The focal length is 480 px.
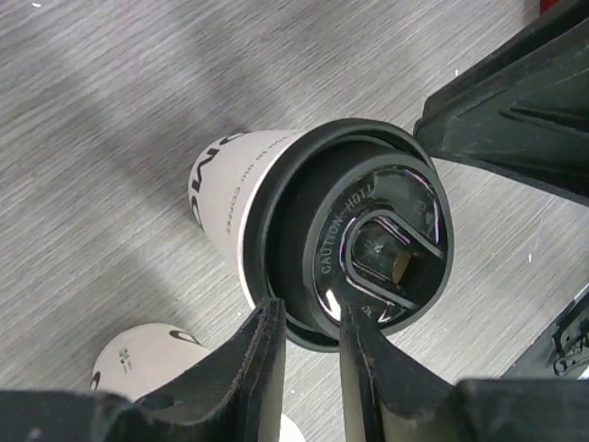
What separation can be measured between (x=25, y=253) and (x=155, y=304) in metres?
0.07

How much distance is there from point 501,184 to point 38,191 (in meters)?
0.33

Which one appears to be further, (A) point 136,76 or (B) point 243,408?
(A) point 136,76

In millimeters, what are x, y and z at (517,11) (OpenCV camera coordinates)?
(162, -152, 346)

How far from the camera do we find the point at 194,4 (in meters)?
0.24

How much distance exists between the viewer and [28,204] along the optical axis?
22.9 cm

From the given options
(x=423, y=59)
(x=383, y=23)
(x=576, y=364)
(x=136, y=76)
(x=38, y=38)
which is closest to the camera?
(x=38, y=38)

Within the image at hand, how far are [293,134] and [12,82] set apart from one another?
131mm

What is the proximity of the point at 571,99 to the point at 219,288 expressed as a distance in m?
0.20

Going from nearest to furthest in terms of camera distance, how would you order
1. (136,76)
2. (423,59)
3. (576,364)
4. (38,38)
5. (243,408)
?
(243,408), (38,38), (136,76), (423,59), (576,364)

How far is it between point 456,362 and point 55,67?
14.44 inches

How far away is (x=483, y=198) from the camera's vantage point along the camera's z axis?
0.38m

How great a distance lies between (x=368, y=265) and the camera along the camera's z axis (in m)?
0.17

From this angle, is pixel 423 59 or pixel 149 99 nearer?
pixel 149 99

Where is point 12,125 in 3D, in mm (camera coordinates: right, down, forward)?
(-124, -42, 220)

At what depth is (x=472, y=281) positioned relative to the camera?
15.47 inches

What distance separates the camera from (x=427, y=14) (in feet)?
1.02

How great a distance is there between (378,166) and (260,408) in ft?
0.32

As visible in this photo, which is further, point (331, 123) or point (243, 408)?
point (331, 123)

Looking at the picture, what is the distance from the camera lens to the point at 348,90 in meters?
0.30

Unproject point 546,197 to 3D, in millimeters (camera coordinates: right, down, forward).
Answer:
(225, -21, 416)

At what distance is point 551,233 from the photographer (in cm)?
43.2

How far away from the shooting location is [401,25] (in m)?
0.30
